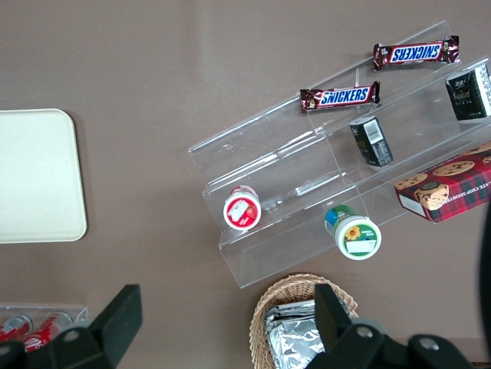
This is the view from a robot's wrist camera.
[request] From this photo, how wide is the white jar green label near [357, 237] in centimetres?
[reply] 4.9 cm.
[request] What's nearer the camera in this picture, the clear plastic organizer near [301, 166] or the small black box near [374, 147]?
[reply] The small black box.
